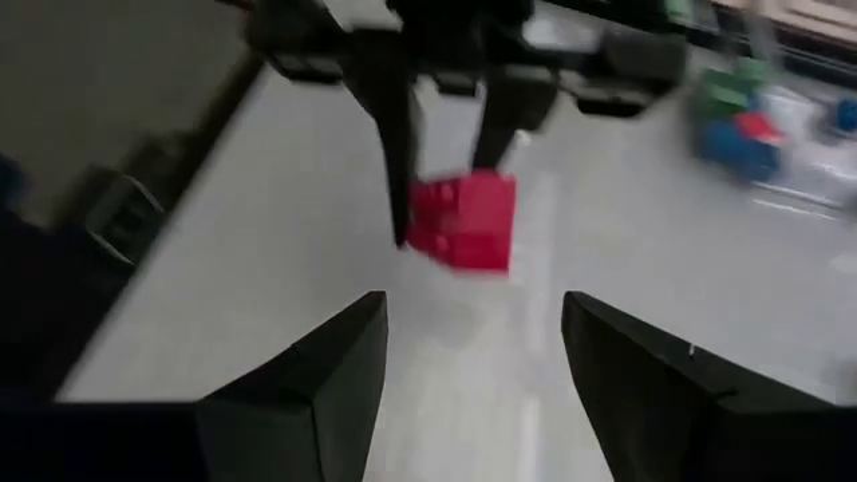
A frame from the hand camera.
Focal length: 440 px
how far the red brick seen at (462, 221) from gripper fingers
=> approx 49 millimetres
